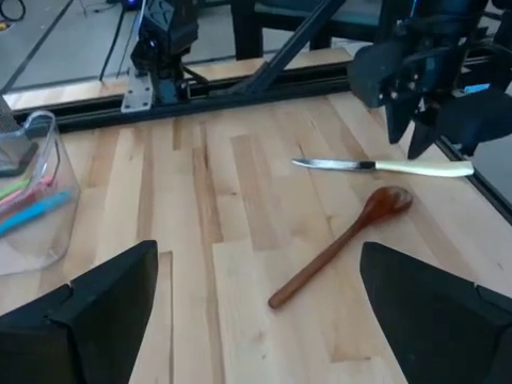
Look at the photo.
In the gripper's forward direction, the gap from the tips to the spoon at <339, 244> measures 0.228 m.
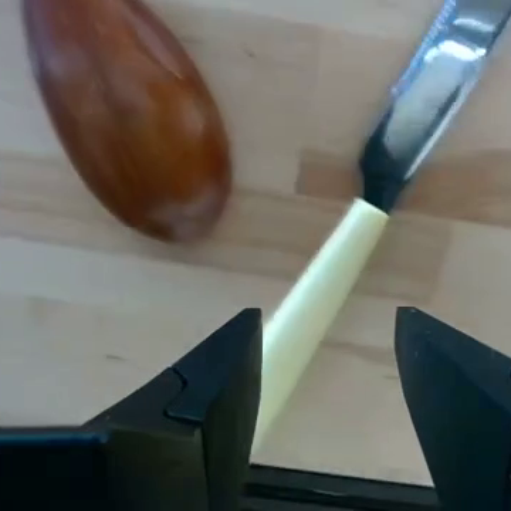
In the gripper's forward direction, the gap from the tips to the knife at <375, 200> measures 0.027 m.
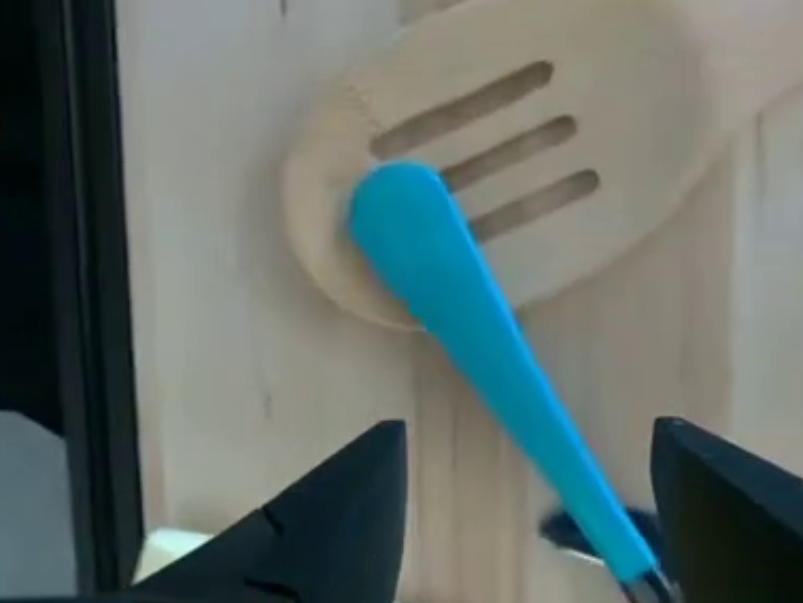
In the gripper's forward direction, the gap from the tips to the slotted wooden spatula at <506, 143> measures 0.056 m.
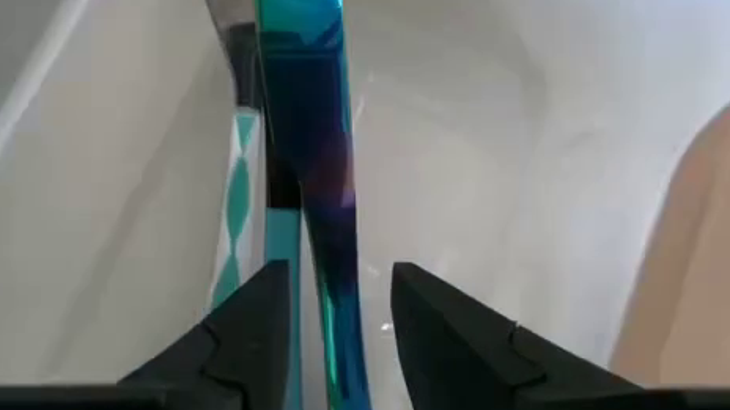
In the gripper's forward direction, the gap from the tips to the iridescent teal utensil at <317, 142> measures 0.017 m.
